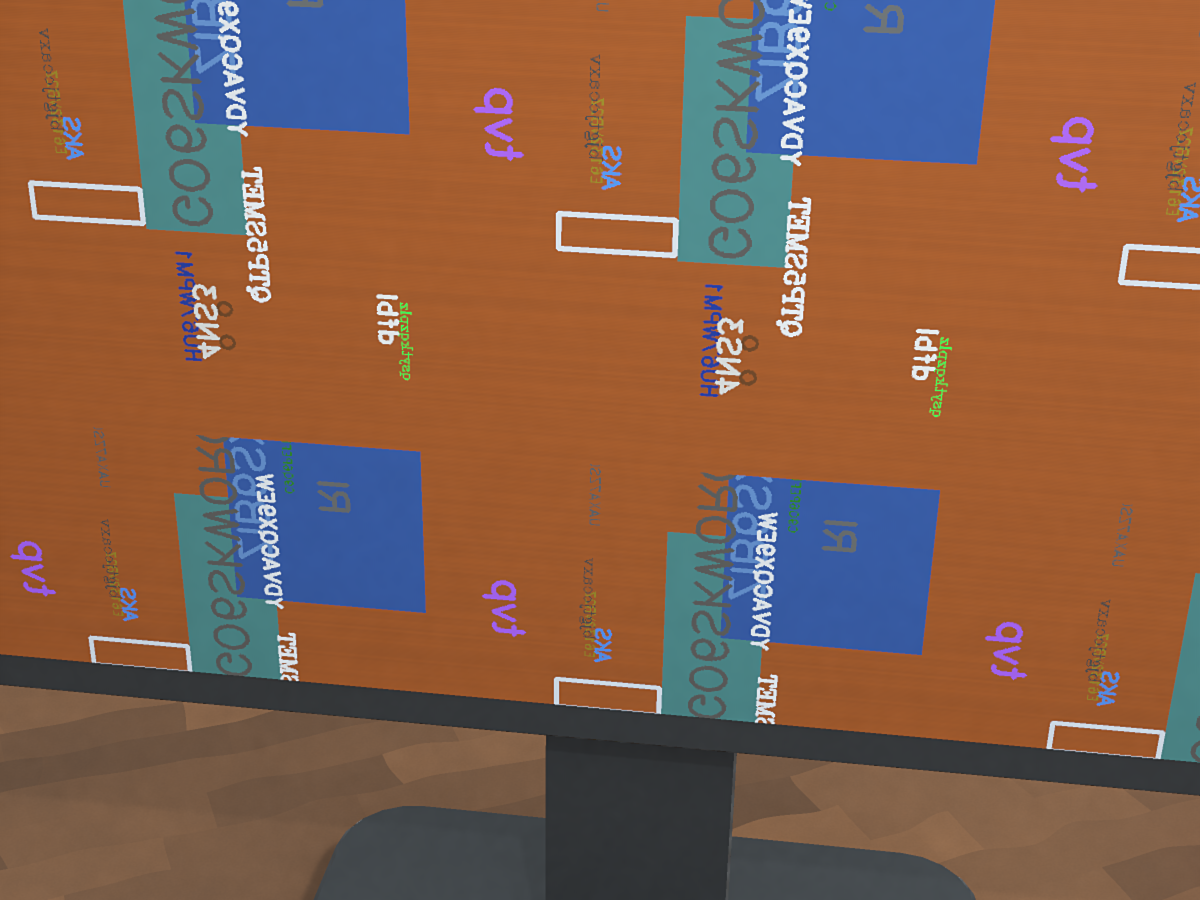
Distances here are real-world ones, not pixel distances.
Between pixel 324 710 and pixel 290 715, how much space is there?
194 millimetres

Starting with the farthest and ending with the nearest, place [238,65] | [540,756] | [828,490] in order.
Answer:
[540,756] > [828,490] > [238,65]

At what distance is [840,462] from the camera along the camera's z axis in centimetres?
45.3

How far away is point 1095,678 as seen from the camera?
1.542ft

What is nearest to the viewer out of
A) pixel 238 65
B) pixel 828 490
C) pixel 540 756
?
pixel 238 65

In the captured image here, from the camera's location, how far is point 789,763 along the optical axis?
26.50 inches

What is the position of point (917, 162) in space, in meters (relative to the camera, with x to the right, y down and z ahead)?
(0.075, -0.068, 0.416)

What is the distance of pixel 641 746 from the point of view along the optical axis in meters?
0.512

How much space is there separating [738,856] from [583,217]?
0.881 ft

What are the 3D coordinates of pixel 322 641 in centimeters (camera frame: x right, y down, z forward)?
(-7.8, 5.4, 49.9)

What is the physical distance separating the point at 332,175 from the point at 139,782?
0.310m

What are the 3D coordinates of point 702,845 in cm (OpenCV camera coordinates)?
(3.0, 11.8, 52.4)

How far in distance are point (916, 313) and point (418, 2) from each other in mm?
141

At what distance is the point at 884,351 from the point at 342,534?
0.155 metres

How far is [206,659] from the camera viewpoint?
0.507 m

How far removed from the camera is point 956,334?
0.433 m

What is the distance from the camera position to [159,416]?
474 mm

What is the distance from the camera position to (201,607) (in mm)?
499

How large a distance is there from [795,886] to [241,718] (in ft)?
0.766

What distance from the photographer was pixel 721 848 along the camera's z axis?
1.719 ft

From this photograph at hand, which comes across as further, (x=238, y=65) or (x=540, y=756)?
(x=540, y=756)

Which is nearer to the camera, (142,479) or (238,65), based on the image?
(238,65)

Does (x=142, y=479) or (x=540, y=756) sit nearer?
(x=142, y=479)
